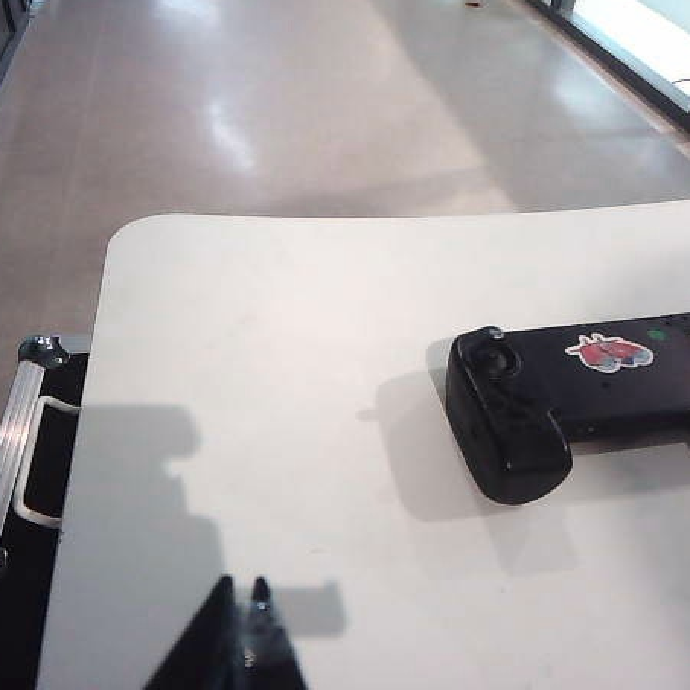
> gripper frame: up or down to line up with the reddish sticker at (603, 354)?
down
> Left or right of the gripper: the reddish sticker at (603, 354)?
right
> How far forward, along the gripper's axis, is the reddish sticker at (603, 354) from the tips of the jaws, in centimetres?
30.0
